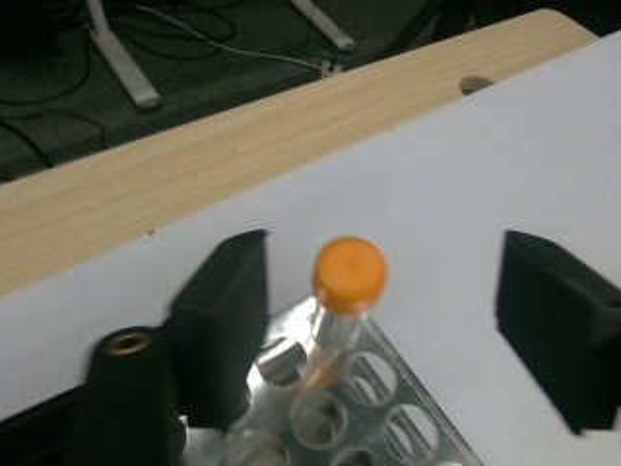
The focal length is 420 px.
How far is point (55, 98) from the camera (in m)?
1.190
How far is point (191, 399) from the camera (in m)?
0.069
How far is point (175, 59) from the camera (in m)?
1.358
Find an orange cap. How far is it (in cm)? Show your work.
Location: (350, 266)
Endpoints: (349, 237), (349, 313)
Size in pixels = 313 - 237 = 76 px
True size ≈ 2.2 cm
Distance = focal length * true size / size in pixels = 420 * 2.2 / 76 = 12.2 cm
